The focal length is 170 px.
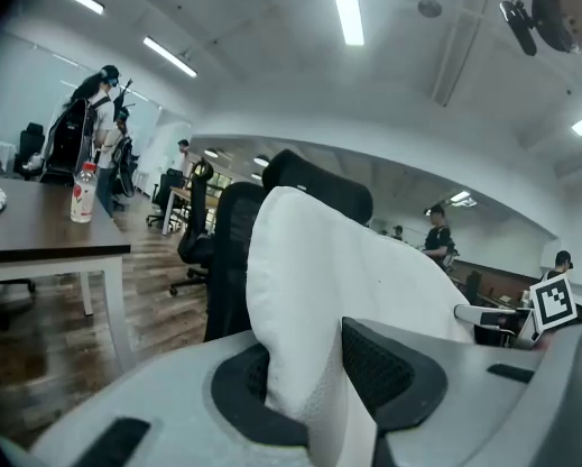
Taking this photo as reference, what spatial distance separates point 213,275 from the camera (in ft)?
1.339

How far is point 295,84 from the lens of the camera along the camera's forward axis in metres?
2.696

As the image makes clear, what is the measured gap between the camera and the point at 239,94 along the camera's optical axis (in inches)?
130.73

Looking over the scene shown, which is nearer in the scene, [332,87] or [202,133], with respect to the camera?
[332,87]

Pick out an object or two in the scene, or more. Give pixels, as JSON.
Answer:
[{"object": "white cushion", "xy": [326, 284]}]

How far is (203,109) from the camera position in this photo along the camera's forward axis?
3.810m

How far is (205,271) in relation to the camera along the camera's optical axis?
1.607 meters

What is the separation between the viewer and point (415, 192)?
11.257 ft

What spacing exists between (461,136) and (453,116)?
0.367 m

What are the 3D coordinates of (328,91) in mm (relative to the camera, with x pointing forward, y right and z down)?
(2413, 550, -2485)

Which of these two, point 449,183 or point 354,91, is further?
point 354,91

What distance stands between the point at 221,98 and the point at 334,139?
339.4cm

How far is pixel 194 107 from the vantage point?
3.617 m

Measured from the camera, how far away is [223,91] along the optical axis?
11.768ft

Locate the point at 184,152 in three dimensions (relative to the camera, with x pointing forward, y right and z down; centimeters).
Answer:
(335.6, -239.3, -176.8)

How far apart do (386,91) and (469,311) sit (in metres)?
3.250

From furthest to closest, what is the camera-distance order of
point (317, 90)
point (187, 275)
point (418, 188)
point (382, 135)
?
1. point (418, 188)
2. point (317, 90)
3. point (382, 135)
4. point (187, 275)

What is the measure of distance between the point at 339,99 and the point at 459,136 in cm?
197.5
